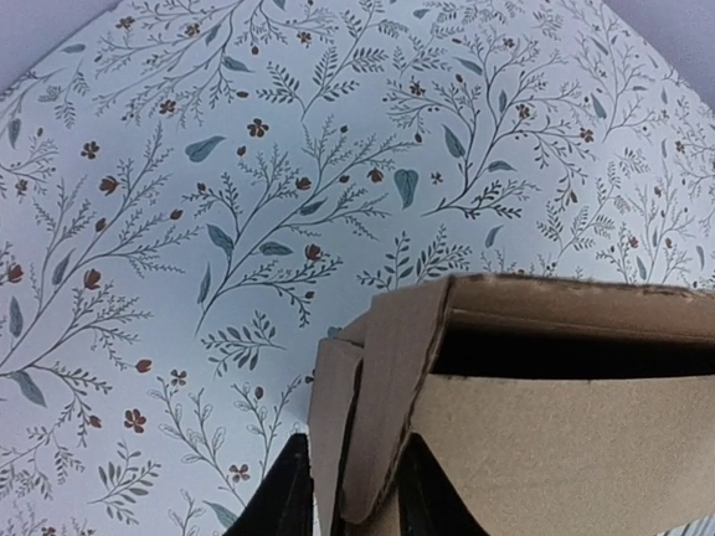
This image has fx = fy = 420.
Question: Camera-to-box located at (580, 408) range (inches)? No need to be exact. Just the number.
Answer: 4

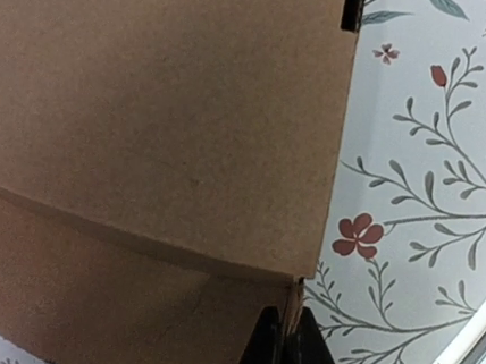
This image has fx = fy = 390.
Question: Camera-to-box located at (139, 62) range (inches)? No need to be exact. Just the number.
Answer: 4

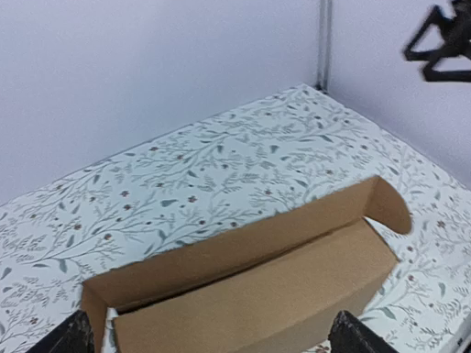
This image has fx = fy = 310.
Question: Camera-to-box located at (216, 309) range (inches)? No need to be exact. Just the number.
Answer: 9

